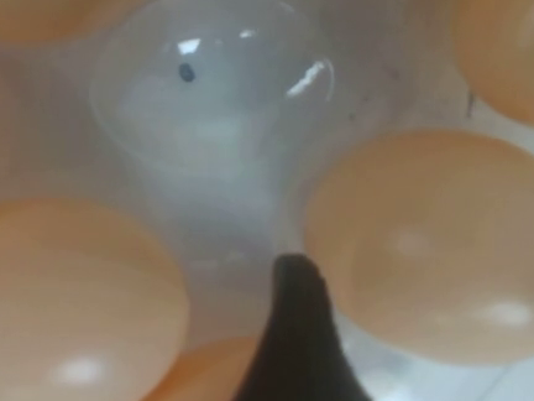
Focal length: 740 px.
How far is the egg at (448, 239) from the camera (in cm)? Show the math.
Physical size ≈ 4.1 cm
Edges: (448, 130), (448, 362)
Size in pixels = 362 - 130 = 232 px
Depth = focal length * physical size / size in pixels = 740 * 4.1 / 232 = 13.1 cm
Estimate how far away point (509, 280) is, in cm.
12.3
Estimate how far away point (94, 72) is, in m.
0.156
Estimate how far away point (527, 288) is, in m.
0.123
